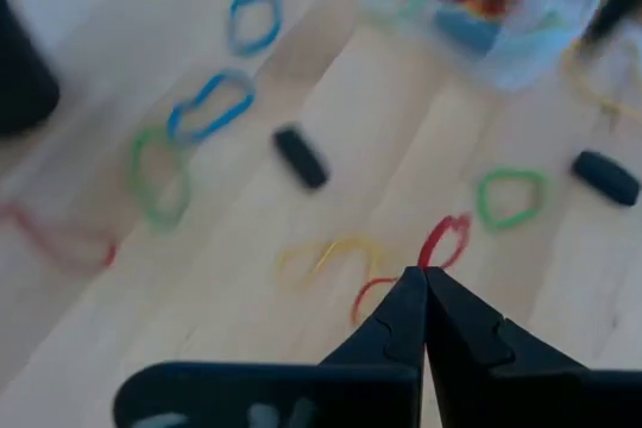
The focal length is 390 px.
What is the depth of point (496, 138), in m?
0.332
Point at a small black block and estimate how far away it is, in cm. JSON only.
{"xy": [598, 170], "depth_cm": 32.1}
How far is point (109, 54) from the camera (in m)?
0.303
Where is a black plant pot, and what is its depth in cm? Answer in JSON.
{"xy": [24, 85], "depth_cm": 24.8}
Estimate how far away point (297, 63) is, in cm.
32.7
